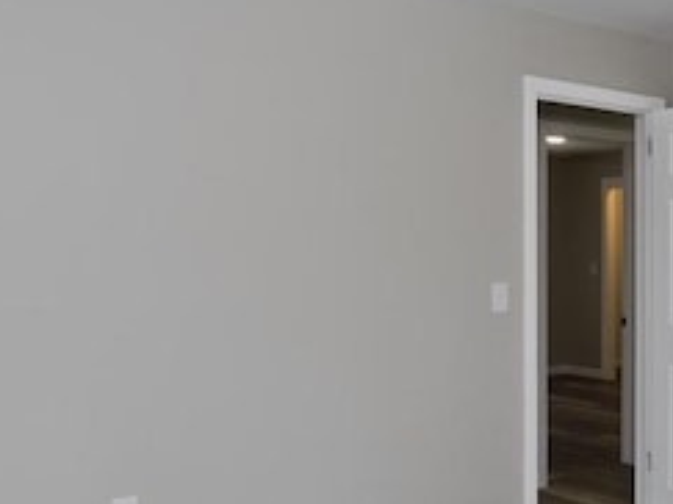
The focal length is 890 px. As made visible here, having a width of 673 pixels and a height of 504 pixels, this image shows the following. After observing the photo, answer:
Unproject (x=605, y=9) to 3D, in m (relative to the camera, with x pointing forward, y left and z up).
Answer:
(3.65, -1.15, 1.04)

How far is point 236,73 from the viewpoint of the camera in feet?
10.1

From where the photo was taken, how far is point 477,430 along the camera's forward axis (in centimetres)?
361

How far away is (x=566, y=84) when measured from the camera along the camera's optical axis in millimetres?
3808

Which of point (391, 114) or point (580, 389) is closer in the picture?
point (391, 114)

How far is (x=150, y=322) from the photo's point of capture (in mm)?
2950

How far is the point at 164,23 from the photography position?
9.77 feet

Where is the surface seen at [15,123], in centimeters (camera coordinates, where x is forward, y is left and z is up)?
(278, 89, 37)

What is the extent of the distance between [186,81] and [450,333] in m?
1.37

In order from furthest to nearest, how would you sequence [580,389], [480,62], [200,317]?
[580,389] > [480,62] > [200,317]

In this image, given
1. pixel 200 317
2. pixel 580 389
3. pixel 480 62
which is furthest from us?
pixel 580 389

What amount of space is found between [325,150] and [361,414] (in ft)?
3.20

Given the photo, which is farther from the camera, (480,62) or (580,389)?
(580,389)

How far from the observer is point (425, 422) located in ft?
11.4

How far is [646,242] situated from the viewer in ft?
13.4

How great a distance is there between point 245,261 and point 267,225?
146 millimetres

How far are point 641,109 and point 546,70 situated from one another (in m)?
0.61

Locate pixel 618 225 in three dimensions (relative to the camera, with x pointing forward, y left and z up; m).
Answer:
(9.03, -3.00, 0.28)

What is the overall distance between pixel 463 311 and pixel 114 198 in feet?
4.60

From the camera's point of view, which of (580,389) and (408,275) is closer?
(408,275)

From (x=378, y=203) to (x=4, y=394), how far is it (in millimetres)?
1372

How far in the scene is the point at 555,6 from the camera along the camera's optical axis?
364 cm

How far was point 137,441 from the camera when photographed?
2932mm
